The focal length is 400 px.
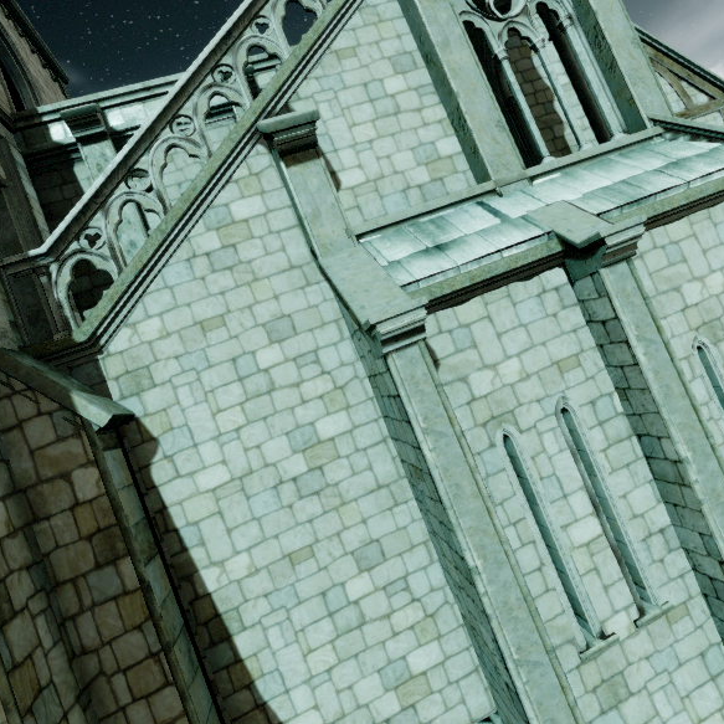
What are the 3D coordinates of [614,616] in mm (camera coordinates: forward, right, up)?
(5411, 3340, -3377)

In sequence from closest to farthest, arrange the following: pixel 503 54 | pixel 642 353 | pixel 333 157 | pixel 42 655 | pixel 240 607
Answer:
pixel 42 655
pixel 642 353
pixel 240 607
pixel 333 157
pixel 503 54

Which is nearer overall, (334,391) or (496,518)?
(496,518)

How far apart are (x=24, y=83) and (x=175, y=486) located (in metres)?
12.5

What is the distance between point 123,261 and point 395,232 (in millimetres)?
4054

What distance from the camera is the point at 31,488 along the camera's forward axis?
4.68m

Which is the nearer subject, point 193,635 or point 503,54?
point 193,635

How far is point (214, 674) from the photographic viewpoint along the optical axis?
17.8 ft

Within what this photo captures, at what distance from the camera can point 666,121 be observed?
6983mm

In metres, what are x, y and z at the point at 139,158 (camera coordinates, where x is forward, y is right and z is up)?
(5.88, -3.37, 3.08)

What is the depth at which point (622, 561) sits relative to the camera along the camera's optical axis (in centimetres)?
549

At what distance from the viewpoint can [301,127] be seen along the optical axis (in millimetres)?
5635

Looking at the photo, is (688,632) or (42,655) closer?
(42,655)

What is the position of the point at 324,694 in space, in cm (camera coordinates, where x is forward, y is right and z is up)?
(565, -53, -469)

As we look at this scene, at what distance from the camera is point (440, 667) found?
594 centimetres

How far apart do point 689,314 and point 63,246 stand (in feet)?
30.3

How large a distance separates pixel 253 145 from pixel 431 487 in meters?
5.78

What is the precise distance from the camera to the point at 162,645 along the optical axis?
4741 millimetres

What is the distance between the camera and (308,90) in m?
6.55

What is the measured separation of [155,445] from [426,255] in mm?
4686

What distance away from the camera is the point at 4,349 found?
4876 millimetres

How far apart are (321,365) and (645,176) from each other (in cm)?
586

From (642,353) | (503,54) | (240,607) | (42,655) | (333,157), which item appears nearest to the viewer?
(42,655)
